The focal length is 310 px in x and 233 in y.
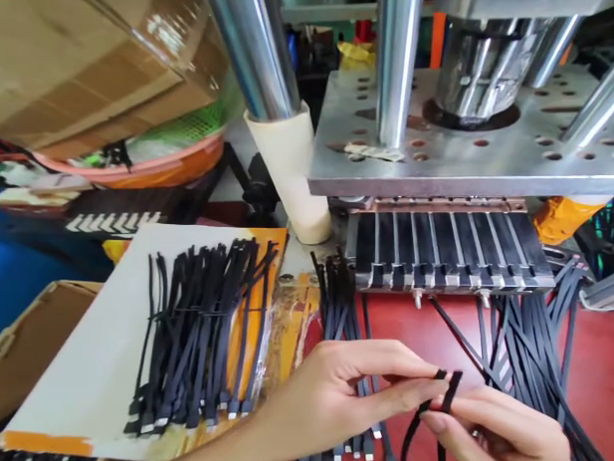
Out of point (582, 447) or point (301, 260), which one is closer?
point (582, 447)

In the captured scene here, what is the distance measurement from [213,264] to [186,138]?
0.36m

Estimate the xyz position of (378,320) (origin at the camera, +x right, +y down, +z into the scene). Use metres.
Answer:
(0.091, 0.153, 0.374)

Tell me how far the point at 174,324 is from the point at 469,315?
0.37 m

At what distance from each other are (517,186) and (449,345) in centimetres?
25.1

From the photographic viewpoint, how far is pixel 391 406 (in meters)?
0.16

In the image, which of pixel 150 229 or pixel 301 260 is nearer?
pixel 301 260

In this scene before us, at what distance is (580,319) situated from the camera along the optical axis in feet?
1.09

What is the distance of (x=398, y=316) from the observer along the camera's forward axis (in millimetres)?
374

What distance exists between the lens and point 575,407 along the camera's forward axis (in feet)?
0.86

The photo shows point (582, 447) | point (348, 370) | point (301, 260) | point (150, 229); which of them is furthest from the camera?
point (150, 229)

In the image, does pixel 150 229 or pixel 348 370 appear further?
pixel 150 229

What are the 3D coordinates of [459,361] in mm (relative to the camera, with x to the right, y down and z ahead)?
(176, 199, 314)

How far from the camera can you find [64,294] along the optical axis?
72.0cm

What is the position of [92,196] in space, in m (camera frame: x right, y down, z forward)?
(-0.431, -0.085, 0.726)

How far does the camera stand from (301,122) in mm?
319

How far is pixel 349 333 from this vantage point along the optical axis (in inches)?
14.41

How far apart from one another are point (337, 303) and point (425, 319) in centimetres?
11.8

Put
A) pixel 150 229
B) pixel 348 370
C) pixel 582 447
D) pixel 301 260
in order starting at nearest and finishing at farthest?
pixel 348 370 → pixel 582 447 → pixel 301 260 → pixel 150 229

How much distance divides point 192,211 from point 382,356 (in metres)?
0.61

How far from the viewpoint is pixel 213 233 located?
20.55 inches

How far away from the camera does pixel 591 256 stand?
43.6 cm

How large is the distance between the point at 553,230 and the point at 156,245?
0.59 m
